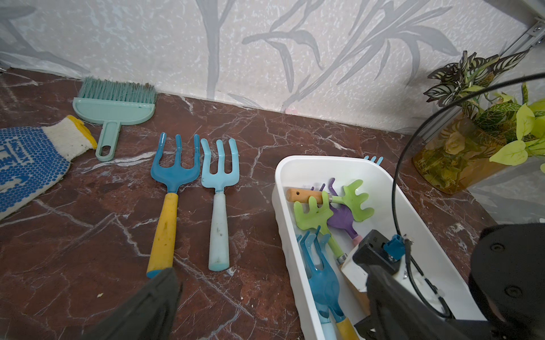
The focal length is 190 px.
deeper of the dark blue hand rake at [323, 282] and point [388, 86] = point [388, 86]
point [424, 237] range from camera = 31 centimetres
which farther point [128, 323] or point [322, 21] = point [322, 21]
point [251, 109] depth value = 49 centimetres
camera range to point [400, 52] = 51 centimetres
